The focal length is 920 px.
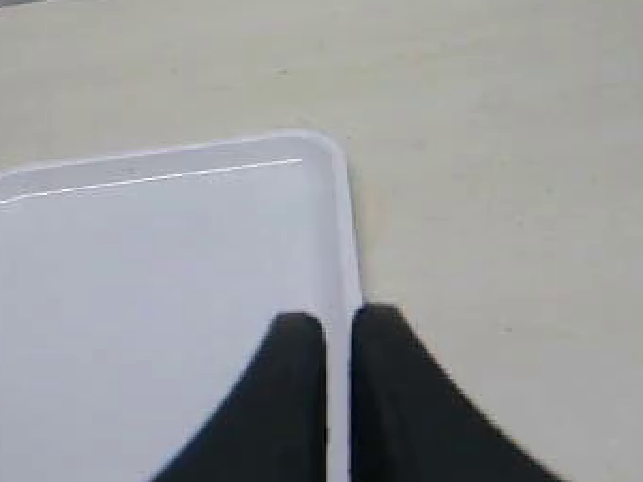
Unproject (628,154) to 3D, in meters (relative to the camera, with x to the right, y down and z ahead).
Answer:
(0.140, -0.040, 0.424)

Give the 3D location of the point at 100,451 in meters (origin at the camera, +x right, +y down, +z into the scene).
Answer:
(-0.079, 0.075, 0.339)

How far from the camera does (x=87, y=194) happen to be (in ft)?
1.509

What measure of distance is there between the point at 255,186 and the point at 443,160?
9.1 centimetres

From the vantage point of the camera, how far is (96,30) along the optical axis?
0.604 m

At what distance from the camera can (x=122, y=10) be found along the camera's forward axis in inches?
24.59

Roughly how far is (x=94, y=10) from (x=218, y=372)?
363 mm

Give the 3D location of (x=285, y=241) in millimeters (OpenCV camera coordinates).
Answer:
(-16, 0, 414)

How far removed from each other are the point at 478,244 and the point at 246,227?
10.7cm

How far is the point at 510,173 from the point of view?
423mm

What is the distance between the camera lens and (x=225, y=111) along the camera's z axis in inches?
19.73

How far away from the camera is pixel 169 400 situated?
352mm

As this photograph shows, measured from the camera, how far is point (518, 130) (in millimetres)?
449

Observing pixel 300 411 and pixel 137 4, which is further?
pixel 137 4

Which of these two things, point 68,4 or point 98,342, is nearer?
point 98,342

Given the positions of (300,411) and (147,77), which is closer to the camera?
(300,411)

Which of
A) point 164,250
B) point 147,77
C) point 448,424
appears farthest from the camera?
point 147,77

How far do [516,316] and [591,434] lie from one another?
57 millimetres

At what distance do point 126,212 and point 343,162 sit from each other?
108 mm

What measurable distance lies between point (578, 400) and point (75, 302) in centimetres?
21.0

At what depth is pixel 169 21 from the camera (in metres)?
0.599

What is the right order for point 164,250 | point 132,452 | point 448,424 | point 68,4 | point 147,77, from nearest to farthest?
point 448,424 < point 132,452 < point 164,250 < point 147,77 < point 68,4

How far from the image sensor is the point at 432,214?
0.408 metres
